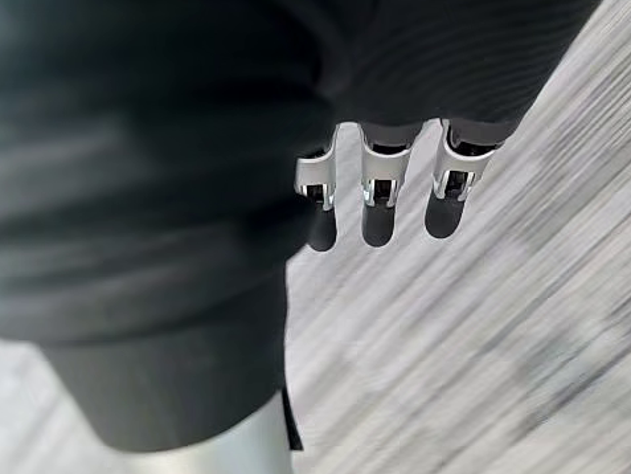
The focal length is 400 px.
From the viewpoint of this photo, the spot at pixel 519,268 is 55 cm away.
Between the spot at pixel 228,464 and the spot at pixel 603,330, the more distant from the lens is the spot at pixel 603,330.
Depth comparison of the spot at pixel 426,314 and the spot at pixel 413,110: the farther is the spot at pixel 426,314.
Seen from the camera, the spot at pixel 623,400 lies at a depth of 48 cm.
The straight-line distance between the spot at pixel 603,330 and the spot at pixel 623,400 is 9 cm.
